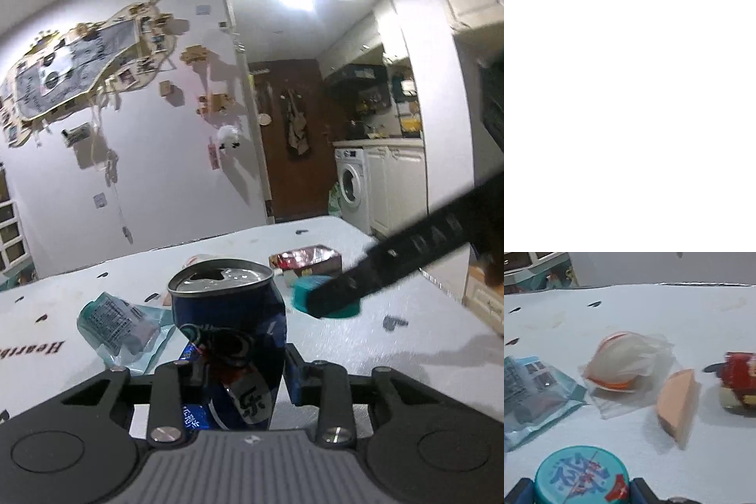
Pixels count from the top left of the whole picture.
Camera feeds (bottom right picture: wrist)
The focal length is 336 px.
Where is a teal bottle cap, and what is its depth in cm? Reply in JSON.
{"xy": [582, 496], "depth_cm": 12.6}
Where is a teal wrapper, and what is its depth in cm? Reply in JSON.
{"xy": [528, 390], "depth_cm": 35.2}
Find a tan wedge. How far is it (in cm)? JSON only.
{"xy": [678, 406], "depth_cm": 28.5}
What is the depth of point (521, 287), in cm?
132.2
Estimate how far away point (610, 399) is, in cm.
35.7
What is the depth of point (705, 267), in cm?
104.2
